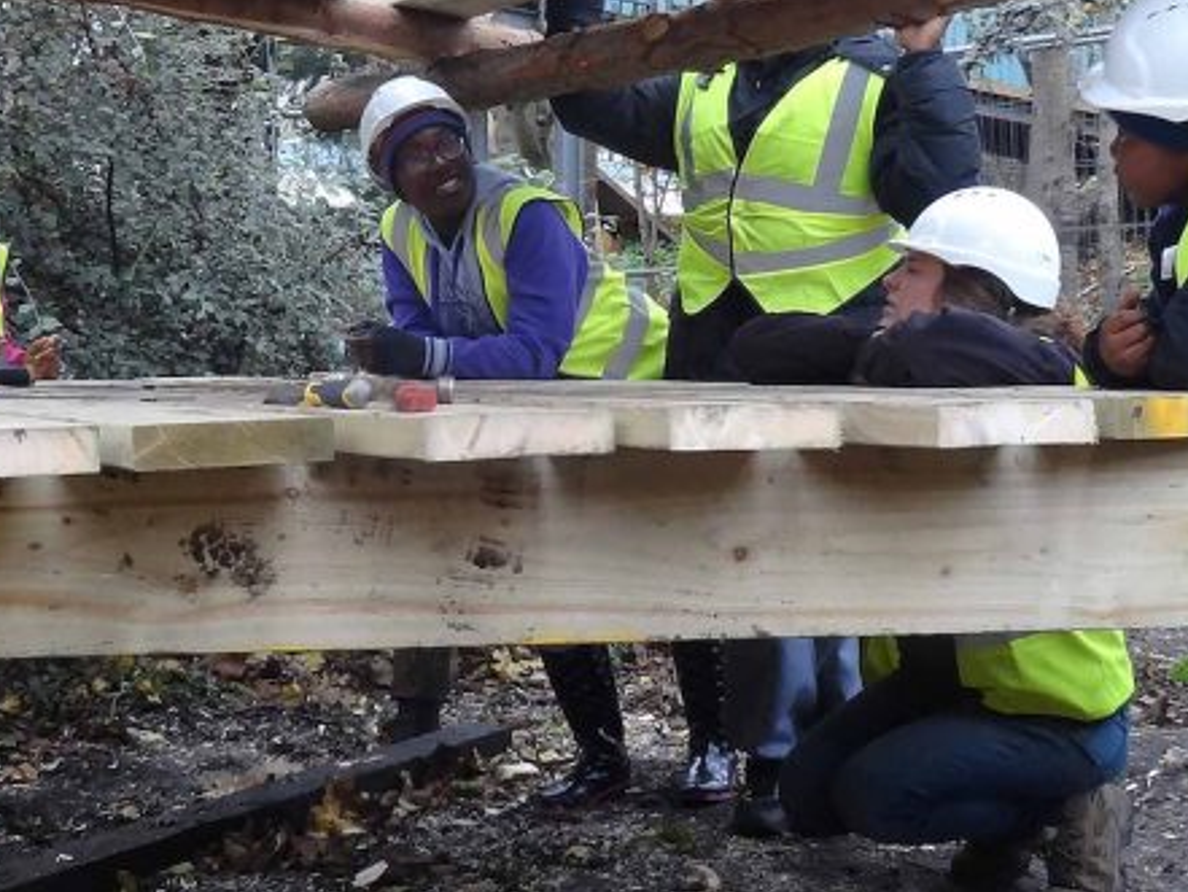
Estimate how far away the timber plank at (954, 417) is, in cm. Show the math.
Edge pixels: (842, 419), (1097, 424)
True size ≈ 32.2 cm
Size in the image = √((1097 - 842)² + (424 - 419)²) = 255 px
Focal length ≈ 1840 px
Distance from the camera = focal length × true size / size in the image = 1840 × 32.2 / 255 = 232.3 cm
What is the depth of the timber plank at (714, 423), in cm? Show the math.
Edge pixels: (615, 426), (842, 429)
True size ≈ 28.1 cm
Size in the image = √((842 - 615)² + (429 - 426)²) = 227 px
Distance from the camera = focal length × true size / size in the image = 1840 × 28.1 / 227 = 227.8 cm
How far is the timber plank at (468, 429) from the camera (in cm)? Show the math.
Edge pixels: (331, 433), (615, 433)
True size ≈ 33.9 cm
Size in the image = 615 - 331 = 284 px
Distance from the camera = focal length × true size / size in the image = 1840 × 33.9 / 284 = 219.6 cm
